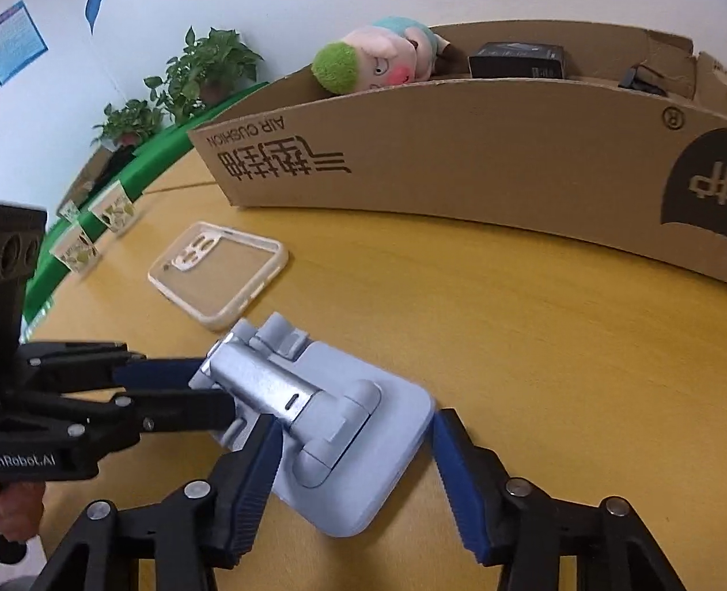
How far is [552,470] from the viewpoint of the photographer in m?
0.10

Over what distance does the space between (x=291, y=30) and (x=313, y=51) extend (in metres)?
0.12

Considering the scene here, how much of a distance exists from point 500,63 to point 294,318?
0.33 metres

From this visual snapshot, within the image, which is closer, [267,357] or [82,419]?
[82,419]

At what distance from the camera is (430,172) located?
176 millimetres

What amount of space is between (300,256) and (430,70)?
311 millimetres

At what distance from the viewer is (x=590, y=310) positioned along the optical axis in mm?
134

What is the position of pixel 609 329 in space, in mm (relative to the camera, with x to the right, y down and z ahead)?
(106, 12, 125)

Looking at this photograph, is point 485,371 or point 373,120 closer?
point 485,371

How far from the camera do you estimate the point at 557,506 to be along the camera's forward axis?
0.221 ft

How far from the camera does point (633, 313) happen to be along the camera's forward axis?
0.12m

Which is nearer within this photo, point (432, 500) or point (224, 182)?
point (432, 500)

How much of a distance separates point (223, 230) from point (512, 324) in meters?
0.24

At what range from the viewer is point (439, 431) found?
108 mm

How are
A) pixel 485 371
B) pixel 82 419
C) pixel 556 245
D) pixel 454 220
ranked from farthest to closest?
pixel 454 220 → pixel 556 245 → pixel 485 371 → pixel 82 419

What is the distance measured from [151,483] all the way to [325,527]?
0.378 feet

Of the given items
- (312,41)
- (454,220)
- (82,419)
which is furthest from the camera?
(312,41)

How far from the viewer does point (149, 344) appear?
9.03 inches

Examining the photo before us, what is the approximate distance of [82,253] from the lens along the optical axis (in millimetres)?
416

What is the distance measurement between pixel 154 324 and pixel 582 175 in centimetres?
29.5

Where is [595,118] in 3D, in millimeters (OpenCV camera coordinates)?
(89, -70, 103)

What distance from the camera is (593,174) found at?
12.3 cm

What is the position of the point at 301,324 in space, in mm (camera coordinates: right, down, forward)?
(-33, 15, 187)
